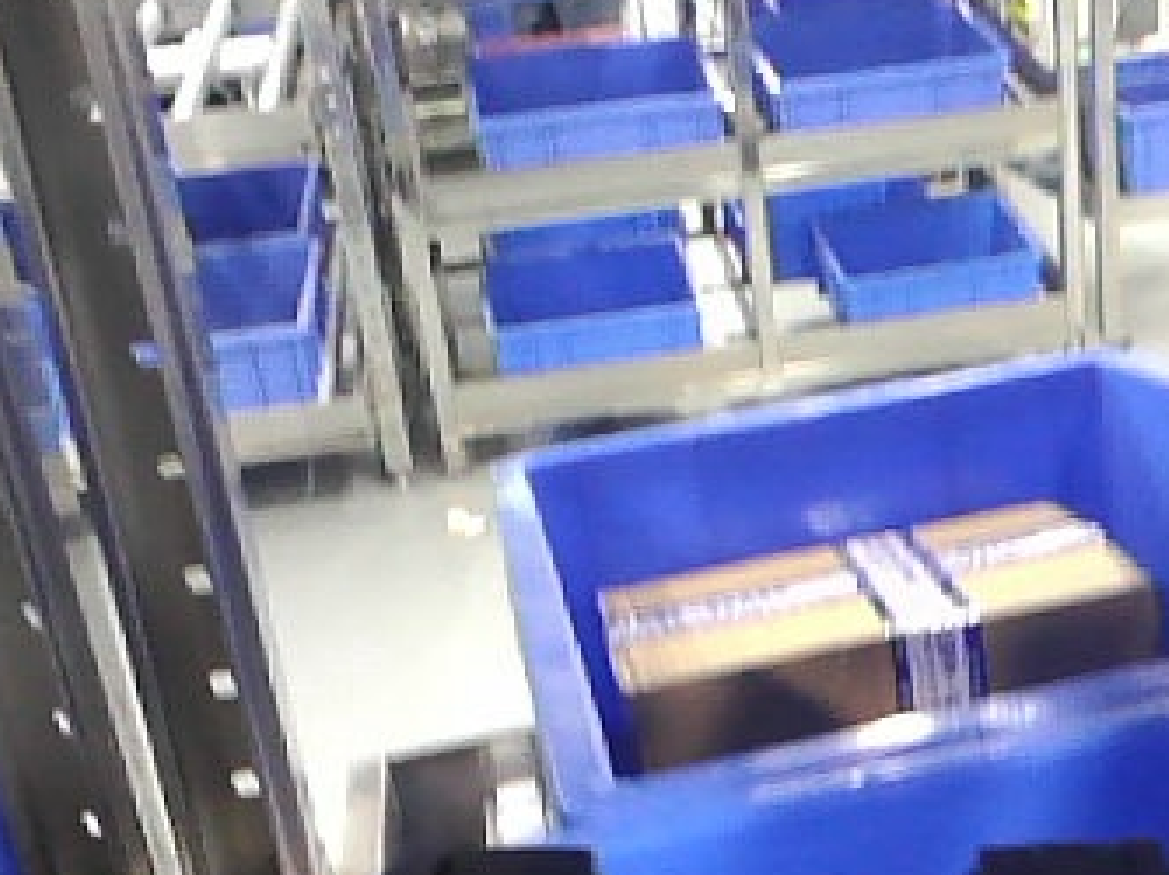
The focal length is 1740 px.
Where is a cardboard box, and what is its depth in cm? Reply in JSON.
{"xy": [796, 642], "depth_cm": 76.4}
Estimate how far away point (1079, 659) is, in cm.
77.6
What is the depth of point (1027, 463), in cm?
92.6
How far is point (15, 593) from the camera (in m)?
0.665
